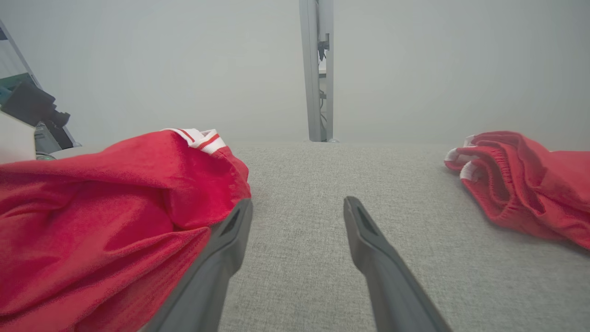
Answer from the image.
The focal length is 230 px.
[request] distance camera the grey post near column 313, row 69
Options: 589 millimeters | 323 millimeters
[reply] 589 millimeters
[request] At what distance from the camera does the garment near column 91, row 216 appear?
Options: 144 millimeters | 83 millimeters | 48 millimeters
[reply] 144 millimeters
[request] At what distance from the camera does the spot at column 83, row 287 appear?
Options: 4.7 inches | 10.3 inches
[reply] 4.7 inches
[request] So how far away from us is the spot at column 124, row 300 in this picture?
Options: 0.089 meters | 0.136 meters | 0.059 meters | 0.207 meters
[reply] 0.136 meters
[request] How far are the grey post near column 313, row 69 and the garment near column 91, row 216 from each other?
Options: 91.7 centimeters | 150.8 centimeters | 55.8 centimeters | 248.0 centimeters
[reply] 55.8 centimeters
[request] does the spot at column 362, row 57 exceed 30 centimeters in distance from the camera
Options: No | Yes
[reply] Yes
